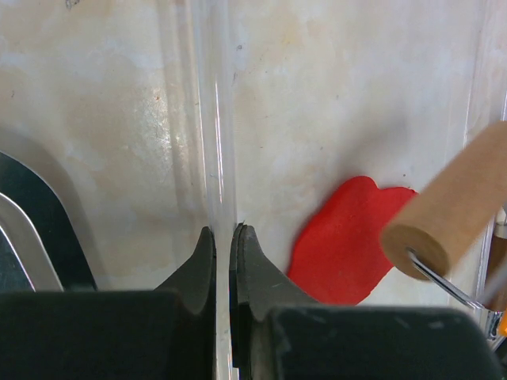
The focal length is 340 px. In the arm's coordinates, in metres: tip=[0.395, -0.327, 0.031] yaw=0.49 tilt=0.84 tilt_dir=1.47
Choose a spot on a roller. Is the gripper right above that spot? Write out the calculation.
Roller: at (433, 229)
Spot straight below the gripper: (215, 226)
Gap right in the image ~ 0.065 m
Gap up in the image ~ 0.005 m
Image right, in the arm's axes = (cos(yaw), sin(yaw)) = (cos(0.49), sin(0.49)) = (0.882, 0.471)
Image up, in the arm's axes = (-sin(yaw), cos(yaw)) = (-0.471, 0.882)
Move = gap right * image right + gap up * image up = 0.065 * (0.882, 0.471) + 0.005 * (-0.471, 0.882) = (0.055, 0.035) m
New position = tip + move = (0.395, -0.327) + (0.055, 0.035) = (0.450, -0.292) m
Distance to move = sqrt(0.055**2 + 0.035**2) = 0.065 m
Lined up (within 0.02 m)? 0.065 >= 0.02, so no
